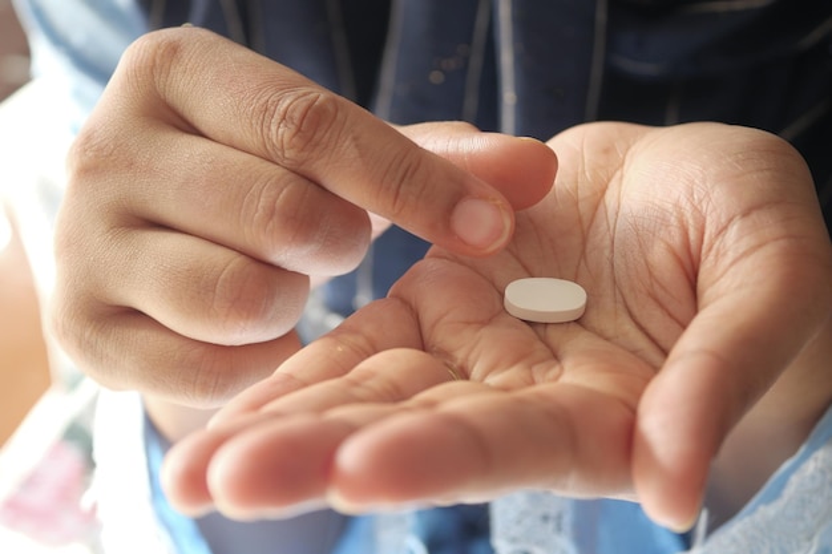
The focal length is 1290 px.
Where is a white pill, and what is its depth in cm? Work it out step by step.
Location: (545, 299)
Edge pixels: (505, 298), (585, 302)
Span in pixels = sqrt((585 - 505)^2 + (302 - 298)^2) = 80 px
True span ≈ 1.6 cm
Depth = focal length * true span / span in pixels = 1290 * 1.6 / 80 = 25.8 cm
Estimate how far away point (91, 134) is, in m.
0.279
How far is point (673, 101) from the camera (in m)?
0.352
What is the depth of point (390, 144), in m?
0.251
